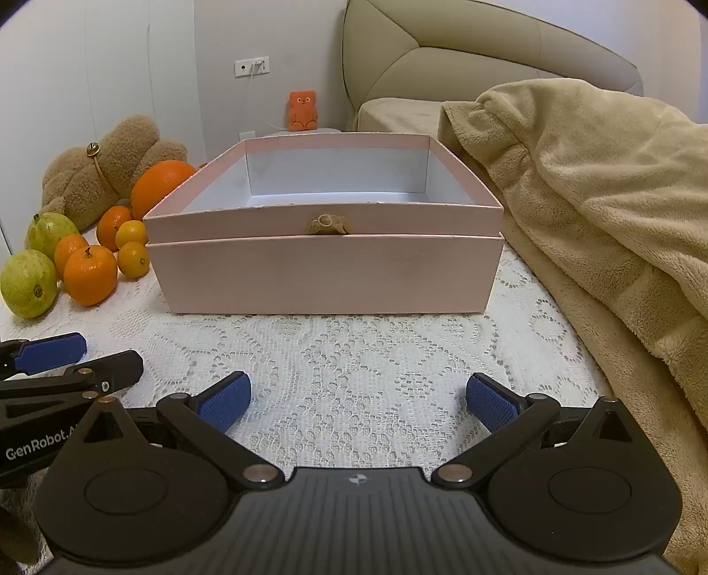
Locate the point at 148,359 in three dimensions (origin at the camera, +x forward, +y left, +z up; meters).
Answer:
(0.163, 0.123, -0.036)

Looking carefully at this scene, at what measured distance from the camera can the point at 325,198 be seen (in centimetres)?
33.7

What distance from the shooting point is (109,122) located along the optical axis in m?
0.67

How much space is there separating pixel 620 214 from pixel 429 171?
0.20 m

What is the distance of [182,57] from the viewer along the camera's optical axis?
40.72 inches

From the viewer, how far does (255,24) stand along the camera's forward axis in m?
1.10

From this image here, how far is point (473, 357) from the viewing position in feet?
0.55

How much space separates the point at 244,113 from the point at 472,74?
1112 mm

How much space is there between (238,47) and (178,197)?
1576 millimetres

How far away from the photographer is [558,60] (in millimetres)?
1110

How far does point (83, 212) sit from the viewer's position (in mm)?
286

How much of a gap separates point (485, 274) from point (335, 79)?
5.159 ft

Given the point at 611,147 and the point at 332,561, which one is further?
the point at 611,147

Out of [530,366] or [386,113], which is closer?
[530,366]

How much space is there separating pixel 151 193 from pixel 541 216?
1.121 feet

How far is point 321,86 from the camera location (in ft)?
4.46

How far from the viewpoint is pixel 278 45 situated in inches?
47.17

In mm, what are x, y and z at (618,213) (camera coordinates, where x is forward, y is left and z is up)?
(153, -162, 53)

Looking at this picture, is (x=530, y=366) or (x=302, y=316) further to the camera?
(x=302, y=316)

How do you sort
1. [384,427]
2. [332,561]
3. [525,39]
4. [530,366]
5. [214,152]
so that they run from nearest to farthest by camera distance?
[332,561]
[384,427]
[530,366]
[525,39]
[214,152]

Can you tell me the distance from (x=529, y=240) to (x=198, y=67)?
1734mm

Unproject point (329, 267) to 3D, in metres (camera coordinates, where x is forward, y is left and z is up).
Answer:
(0.172, 0.015, 0.016)

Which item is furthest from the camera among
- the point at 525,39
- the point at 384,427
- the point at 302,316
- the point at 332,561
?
the point at 525,39
